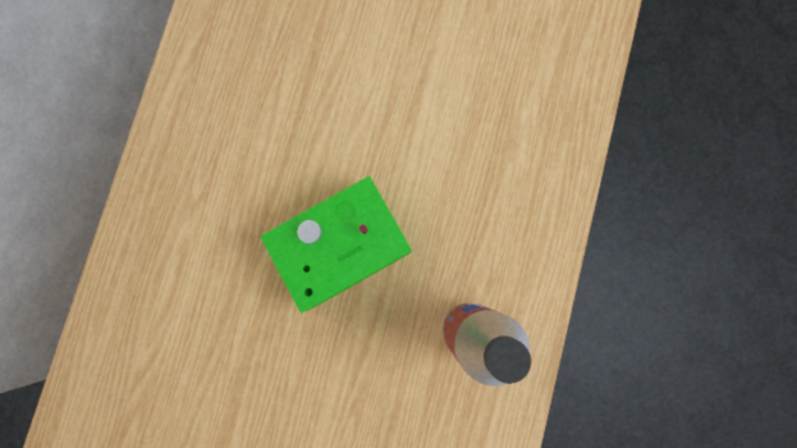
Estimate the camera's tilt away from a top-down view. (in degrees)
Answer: 6°
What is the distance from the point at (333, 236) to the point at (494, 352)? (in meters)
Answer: 0.186 m
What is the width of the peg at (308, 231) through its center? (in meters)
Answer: 0.020 m
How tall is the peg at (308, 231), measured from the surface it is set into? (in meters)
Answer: 0.011 m
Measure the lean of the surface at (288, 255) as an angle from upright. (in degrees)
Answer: 90°
